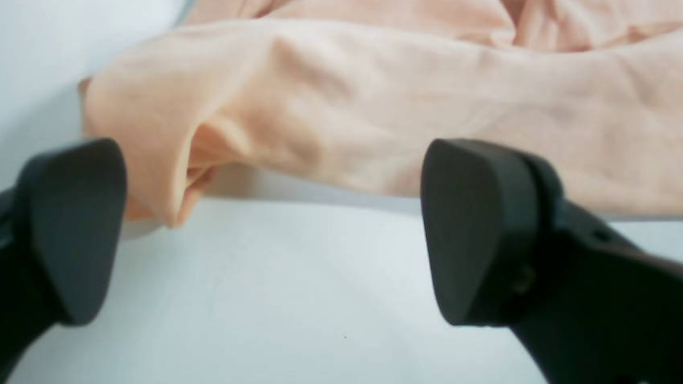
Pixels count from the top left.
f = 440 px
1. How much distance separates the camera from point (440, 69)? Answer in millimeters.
205 millimeters.
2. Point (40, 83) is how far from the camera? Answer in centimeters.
19.1 centimeters.
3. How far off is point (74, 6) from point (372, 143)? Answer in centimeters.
15.7 centimeters.
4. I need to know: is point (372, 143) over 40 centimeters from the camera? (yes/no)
No.
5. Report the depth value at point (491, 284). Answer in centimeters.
7.8 centimeters.
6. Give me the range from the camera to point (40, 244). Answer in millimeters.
66 millimeters.
